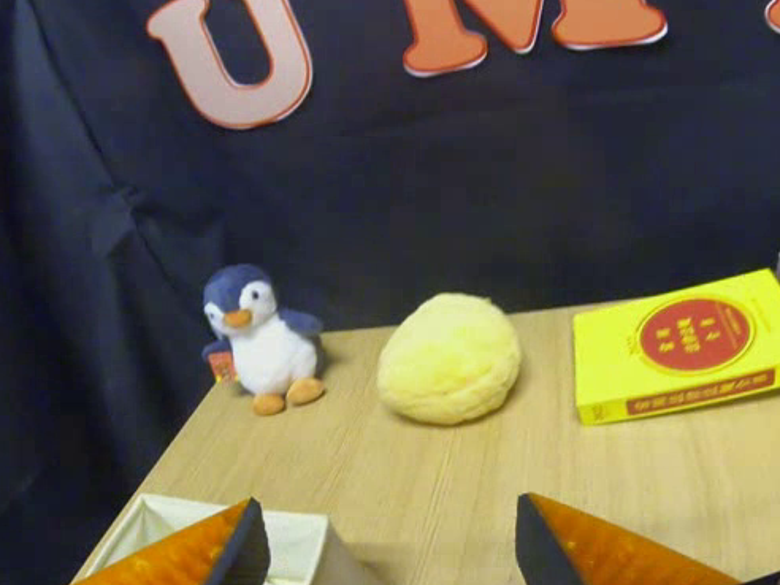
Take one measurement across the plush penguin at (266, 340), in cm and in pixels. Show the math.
True size ≈ 14.2 cm
Opposite edges: (216, 340), (316, 340)
Size in pixels = 316 − 216 = 100 px
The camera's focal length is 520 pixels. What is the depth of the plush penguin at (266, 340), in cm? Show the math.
Distance = focal length × true size / size in pixels = 520 × 14.2 / 100 = 73.8 cm
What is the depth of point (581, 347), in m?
0.55
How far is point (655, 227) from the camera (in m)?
0.69
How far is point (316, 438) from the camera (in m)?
0.62
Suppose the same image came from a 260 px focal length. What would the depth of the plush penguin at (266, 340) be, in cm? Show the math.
Distance = focal length × true size / size in pixels = 260 × 14.2 / 100 = 36.9 cm
